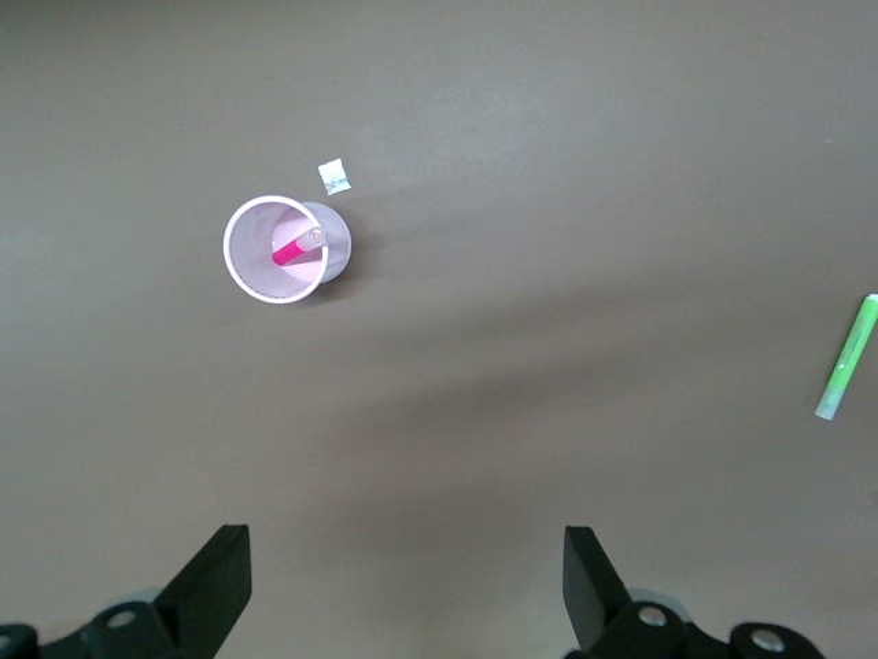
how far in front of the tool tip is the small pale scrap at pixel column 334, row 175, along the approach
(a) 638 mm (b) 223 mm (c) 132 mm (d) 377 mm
d
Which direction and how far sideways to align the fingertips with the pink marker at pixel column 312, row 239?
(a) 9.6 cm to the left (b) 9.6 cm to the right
a
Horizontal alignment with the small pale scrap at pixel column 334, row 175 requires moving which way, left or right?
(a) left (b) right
a
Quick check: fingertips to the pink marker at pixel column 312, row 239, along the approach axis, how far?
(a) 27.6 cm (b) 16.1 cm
a
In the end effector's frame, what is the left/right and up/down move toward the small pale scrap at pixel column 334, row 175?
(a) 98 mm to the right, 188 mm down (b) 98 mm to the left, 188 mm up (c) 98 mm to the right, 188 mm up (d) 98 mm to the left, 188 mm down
b
